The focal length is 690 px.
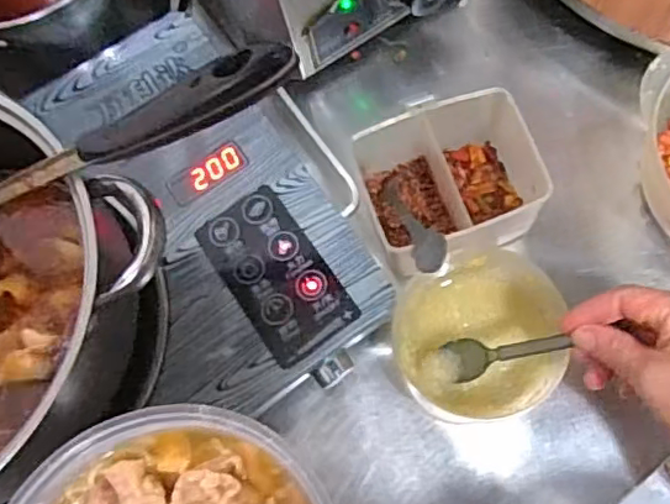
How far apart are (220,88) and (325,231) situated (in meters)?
0.16

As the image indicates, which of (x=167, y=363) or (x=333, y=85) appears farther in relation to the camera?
(x=333, y=85)

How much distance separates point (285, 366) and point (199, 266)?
0.293ft

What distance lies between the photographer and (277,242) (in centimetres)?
46.1

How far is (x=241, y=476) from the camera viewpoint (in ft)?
1.01

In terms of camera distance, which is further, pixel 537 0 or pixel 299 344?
pixel 537 0

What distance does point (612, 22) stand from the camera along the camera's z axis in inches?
19.27

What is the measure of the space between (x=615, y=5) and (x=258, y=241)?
30.4 centimetres

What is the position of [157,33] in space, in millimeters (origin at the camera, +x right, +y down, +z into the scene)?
(-130, -163, 526)

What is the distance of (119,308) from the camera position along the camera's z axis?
0.42 metres

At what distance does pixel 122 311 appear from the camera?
1.390 feet

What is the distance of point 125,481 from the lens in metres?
0.31

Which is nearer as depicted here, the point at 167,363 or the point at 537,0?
the point at 167,363

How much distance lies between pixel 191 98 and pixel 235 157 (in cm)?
17.3

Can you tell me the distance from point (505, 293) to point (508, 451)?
0.351 ft

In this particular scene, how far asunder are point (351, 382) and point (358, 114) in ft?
0.75

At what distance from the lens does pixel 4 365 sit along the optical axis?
0.44 meters

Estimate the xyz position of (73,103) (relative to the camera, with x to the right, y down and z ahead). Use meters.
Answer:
(-0.184, -0.107, 0.513)

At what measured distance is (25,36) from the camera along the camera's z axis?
0.51m

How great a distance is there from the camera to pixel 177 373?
17.53 inches

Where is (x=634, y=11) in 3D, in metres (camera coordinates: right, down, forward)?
(0.214, -0.172, 0.463)
